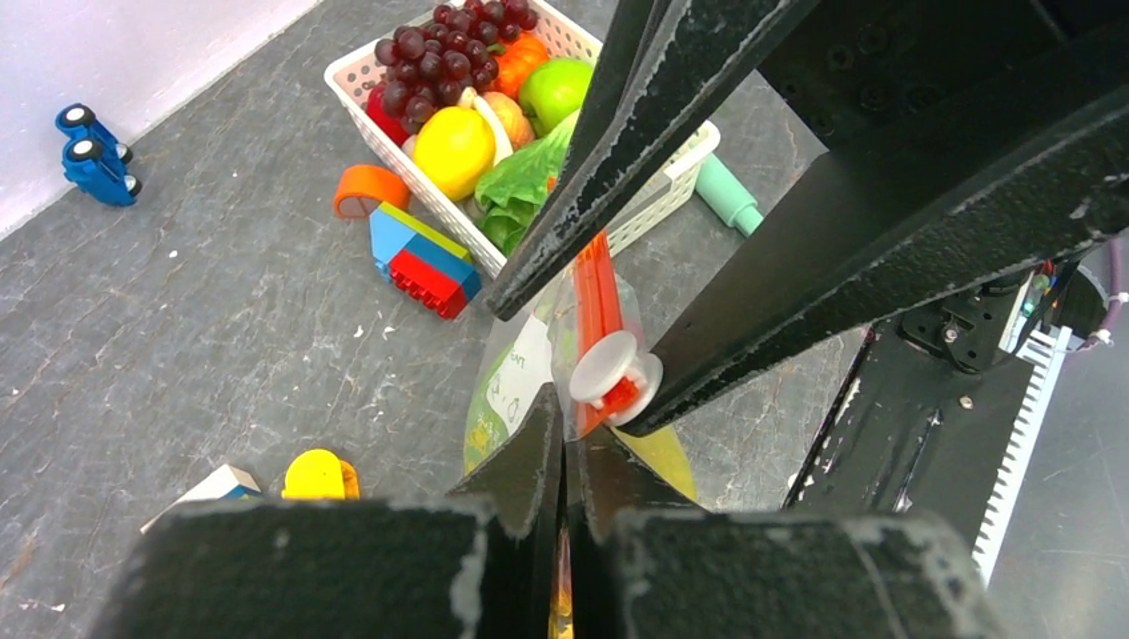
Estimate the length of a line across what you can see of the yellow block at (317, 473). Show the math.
True size ≈ 4.7 cm
Edges: (285, 473), (357, 473)
Apparent size = 357 − 285 = 72 px
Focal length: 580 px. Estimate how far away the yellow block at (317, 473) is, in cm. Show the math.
Depth = focal length × true size ÷ apparent size = 580 × 4.7 ÷ 72 = 37.9 cm
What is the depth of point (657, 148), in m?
0.082
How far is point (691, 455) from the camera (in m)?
0.423
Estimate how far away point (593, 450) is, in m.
0.098
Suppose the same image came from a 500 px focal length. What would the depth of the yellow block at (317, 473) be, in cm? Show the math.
Depth = focal length × true size ÷ apparent size = 500 × 4.7 ÷ 72 = 32.6 cm
